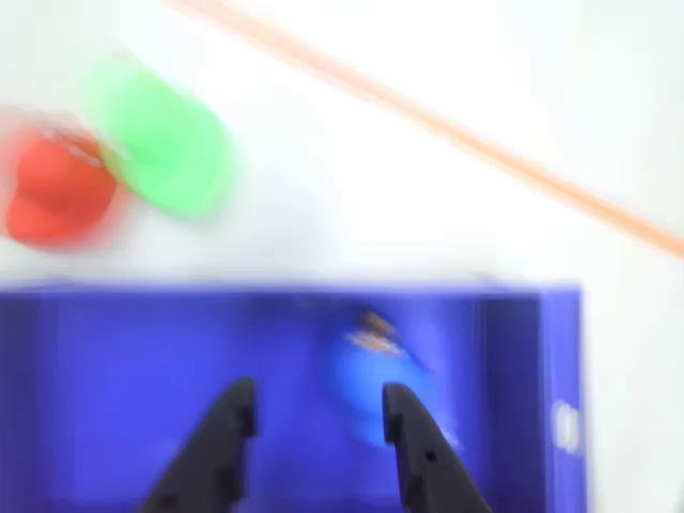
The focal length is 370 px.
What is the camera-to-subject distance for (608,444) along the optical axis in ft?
0.668

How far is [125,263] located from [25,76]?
142mm

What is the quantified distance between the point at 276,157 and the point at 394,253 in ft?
0.315

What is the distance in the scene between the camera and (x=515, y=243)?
0.227 m

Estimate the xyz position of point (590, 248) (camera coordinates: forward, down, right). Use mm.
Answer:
(228, -20, 170)

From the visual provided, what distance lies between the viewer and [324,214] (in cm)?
22.9

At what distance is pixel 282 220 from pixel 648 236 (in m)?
0.227

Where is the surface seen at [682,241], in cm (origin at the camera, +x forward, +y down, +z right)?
(22.9, -2.5, 23.3)

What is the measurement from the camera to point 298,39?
24.3 cm

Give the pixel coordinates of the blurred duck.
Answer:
(368,369)

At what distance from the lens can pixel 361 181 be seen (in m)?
0.233

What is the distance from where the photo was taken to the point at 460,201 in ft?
0.760

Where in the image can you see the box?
[129, 362]

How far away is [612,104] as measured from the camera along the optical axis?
0.787ft

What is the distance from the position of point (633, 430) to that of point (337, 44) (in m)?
0.291

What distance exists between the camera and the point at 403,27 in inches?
9.72
